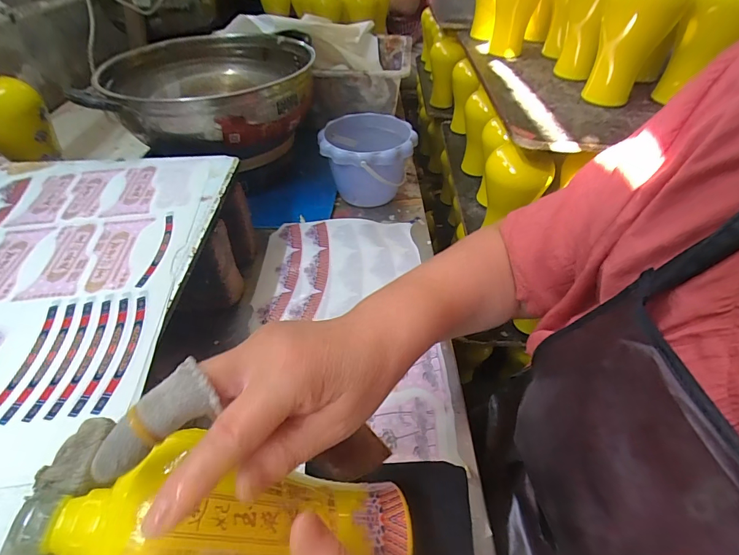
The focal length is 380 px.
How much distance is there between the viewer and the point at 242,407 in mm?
174

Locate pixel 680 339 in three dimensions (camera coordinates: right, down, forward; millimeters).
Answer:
(165, 33, 201)

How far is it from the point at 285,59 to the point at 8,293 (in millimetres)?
586

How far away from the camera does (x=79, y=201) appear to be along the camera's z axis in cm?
44.5

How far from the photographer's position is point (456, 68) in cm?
98.5

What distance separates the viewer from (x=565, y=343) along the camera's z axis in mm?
269

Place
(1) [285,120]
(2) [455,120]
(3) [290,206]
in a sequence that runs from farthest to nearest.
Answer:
1. (2) [455,120]
2. (3) [290,206]
3. (1) [285,120]

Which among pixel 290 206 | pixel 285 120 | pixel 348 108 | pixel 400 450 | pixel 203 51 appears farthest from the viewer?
pixel 348 108

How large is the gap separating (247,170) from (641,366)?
0.601 meters

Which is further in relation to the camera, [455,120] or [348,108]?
[455,120]

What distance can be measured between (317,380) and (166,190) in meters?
0.378

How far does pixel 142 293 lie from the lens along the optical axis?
34.3cm

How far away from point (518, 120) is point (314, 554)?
22.51 inches

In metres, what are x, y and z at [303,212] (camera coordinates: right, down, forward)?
(-0.116, -0.114, 0.665)

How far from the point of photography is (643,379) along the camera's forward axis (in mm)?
199

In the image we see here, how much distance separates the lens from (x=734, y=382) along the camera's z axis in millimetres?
179

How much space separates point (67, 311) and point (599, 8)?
2.838ft

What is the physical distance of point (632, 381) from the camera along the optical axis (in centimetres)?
20.3

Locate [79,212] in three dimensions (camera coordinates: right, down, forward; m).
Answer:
(-0.332, -0.074, 0.433)

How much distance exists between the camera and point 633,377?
7.99 inches

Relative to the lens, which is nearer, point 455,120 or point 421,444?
point 421,444

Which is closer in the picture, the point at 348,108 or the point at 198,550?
the point at 198,550

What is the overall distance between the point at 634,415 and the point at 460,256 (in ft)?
0.565
